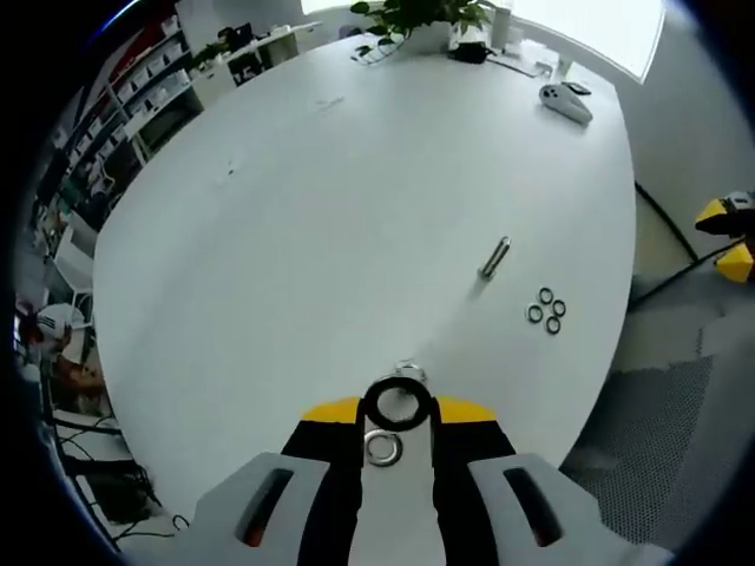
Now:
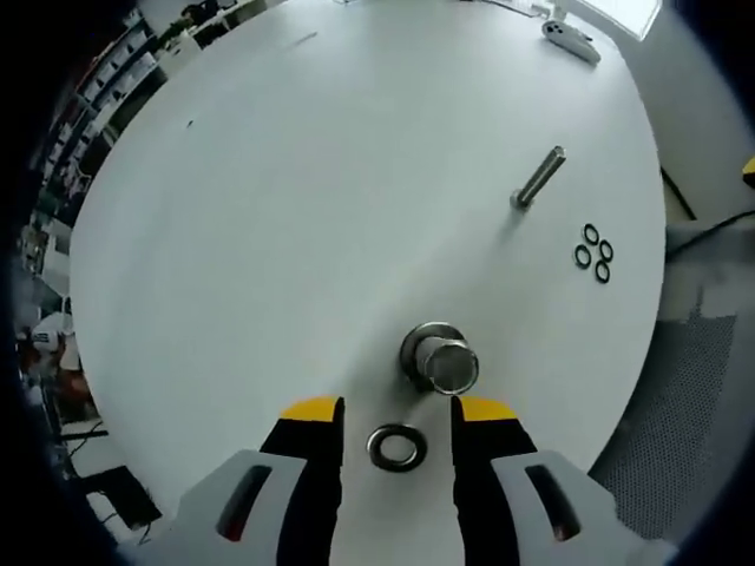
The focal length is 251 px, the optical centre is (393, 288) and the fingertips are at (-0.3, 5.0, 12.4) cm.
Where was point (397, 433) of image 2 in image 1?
[383, 434]
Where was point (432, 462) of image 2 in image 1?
[411, 462]
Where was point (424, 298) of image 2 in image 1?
[405, 343]
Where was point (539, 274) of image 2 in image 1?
[495, 328]
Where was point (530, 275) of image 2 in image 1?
[487, 328]
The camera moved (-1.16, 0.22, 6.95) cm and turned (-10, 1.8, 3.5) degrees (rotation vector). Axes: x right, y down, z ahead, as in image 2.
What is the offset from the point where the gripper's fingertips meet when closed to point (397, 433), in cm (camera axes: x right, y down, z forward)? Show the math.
In image 1: (383, 434)
Lens distortion: too large to triangulate
Depth: about 13.5 cm
Right of the camera: about 0.2 cm
Down from the camera: about 8.9 cm
Offset = (right, down, depth) - fingertips = (0.2, 8.9, 13.5) - (-0.3, 5.0, 12.4) = (0.5, 3.9, 1.1) cm
Is that point where the fingertips would close? no
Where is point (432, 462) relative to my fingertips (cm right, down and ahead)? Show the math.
In image 1: (411, 462)
Lens distortion: significant, but it mostly cancels in the depth
Corrected for the turn = (411, 462) rotated by (10, -1.8, -3.5) degrees = (410, 402)
Shift in y = 402 - 462 = -60 px
Pixels from centre = 402 - 288 = 114 px
Depth = (focal length * move down - pixels from centre * move ahead) / shift = (251 * 0.22 - 114 * 6.95) / (-60) = (55.22 - 792.3) / (-60) = -737.08 / (-60) = 12.3 cm
Right of the camera: about 2.3 cm
Down from the camera: about 10.5 cm
Offset = (right, down, depth) - fingertips = (2.3, 10.5, 12.3) - (-0.3, 5.0, 12.4) = (2.6, 5.5, -0.1) cm
Is that point where the fingertips would close? no
